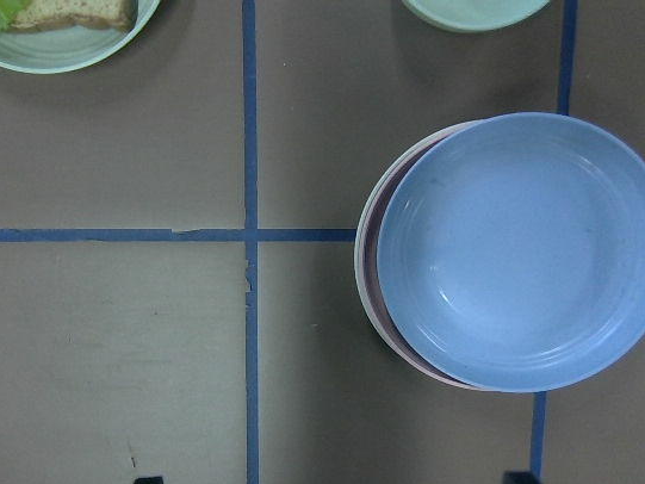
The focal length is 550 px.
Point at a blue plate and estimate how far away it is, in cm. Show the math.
Location: (520, 250)
Edges: (521, 113), (521, 391)
Size in the image = 391 - 113 = 278 px
Physical size: about 20.5 cm
Distance = focal length * physical size / size in the image = 550 * 20.5 / 278 = 40.6 cm
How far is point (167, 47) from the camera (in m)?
0.428
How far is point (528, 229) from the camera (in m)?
0.432
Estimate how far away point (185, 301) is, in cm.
45.8
